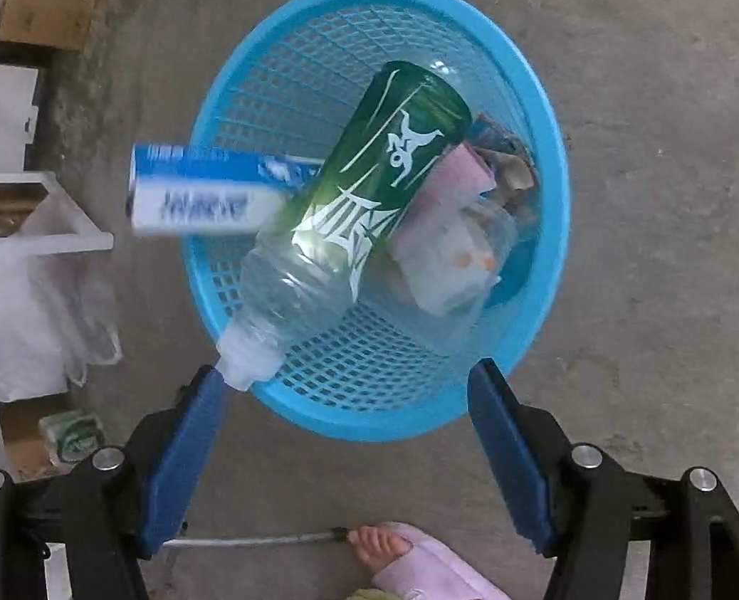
### What's the range from the camera to the spot at (43, 380)?
104.7 centimeters

### For this image, determine the depth of the spot at (364, 527).
50.7 centimeters

### Does the gap between the lens and the spot at (396, 554) exceed 70 centimeters? (Y/N)
N

### Camera-to-spot at (150, 58) range?
66.2 centimeters

### The spot at (476, 544) nearer to the lens than the spot at (27, 108)? (Y/N)
Y

### Along the viewing direction, how far away is the spot at (70, 342)?
91.0 centimeters

### If I drew a straight line from the spot at (476, 544) to the spot at (27, 108), how long would it be?
162.5 centimeters

